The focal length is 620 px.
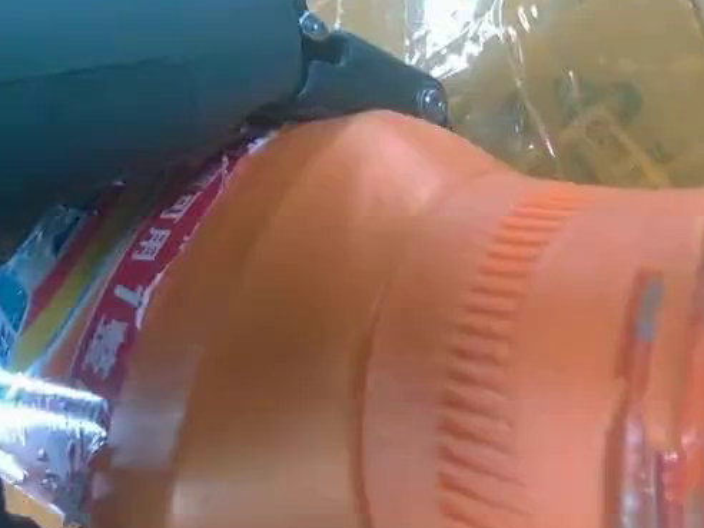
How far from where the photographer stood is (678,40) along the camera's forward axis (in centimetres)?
14.5

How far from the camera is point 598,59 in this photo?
0.523 ft

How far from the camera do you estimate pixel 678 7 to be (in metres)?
0.15

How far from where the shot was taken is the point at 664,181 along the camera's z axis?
12.7cm

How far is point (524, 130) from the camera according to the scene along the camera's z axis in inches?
6.39

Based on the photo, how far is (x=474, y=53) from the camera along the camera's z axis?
7.73 inches

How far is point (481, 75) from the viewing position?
0.616 ft

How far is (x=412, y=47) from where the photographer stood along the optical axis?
0.727 feet

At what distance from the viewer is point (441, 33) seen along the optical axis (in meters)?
0.21
